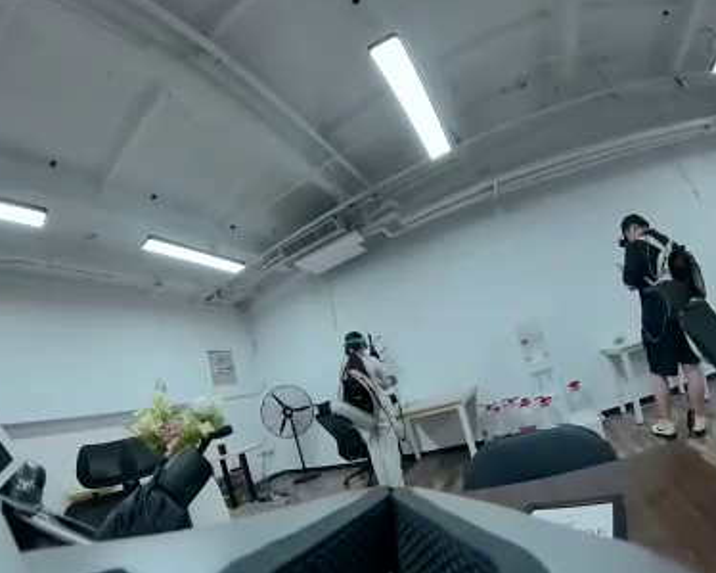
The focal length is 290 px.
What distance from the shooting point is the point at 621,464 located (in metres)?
0.345

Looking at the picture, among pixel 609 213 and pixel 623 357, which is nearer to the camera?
pixel 623 357

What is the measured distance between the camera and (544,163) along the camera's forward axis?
247.8cm

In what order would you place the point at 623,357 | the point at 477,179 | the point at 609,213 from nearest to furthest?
the point at 623,357 → the point at 609,213 → the point at 477,179

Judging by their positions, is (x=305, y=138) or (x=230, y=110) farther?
(x=305, y=138)

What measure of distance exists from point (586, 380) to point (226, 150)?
419.3 cm

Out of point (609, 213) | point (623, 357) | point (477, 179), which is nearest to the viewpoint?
point (623, 357)

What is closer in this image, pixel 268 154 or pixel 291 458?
pixel 268 154

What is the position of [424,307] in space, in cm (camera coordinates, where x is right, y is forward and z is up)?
(79.1, 341.7, -24.5)

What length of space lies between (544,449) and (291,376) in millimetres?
4068

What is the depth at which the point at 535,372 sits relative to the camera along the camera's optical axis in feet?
8.136

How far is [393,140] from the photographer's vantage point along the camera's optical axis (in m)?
3.101

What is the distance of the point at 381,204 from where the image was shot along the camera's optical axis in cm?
329.1

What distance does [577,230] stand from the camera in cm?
267.5

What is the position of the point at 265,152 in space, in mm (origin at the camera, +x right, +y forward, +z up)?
(-914, 2784, 1320)

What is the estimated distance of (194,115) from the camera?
7.225ft

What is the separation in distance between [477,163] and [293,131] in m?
2.119

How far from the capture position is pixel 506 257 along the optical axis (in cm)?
302.7

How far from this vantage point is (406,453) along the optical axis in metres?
3.116

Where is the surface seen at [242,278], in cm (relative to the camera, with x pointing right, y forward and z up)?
(-166.7, 414.6, 13.8)

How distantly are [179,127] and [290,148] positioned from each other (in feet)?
3.205

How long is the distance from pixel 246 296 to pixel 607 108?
19.214 feet

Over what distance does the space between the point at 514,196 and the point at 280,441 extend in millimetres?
4695
